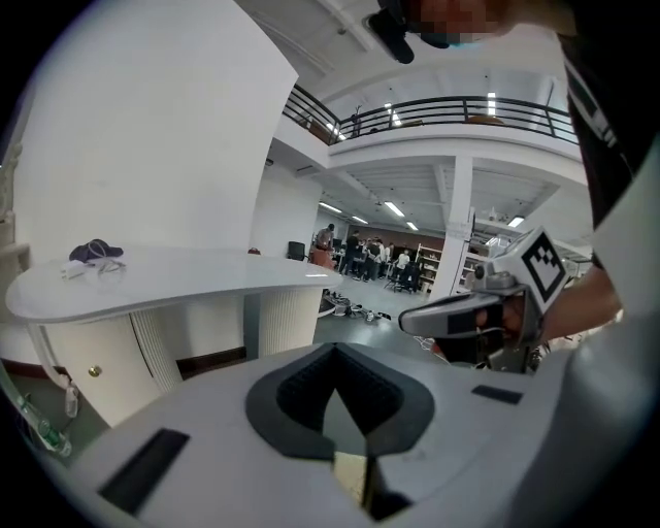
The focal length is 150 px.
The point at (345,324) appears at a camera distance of 5.7 ft.
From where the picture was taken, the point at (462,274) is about 4.9 ft away.
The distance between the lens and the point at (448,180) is 7.7 ft.
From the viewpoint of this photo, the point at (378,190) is 12.1 ft away.
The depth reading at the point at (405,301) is 12.3 ft.
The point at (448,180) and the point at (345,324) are 10.4 ft apart.
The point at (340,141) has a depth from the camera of 9.1 ft.
